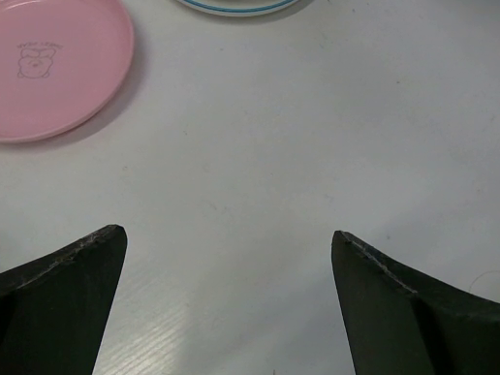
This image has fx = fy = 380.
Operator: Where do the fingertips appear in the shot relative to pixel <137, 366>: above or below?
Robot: above
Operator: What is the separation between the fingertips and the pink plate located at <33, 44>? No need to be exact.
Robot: roughly 34 centimetres
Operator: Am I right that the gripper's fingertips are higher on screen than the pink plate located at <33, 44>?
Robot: no
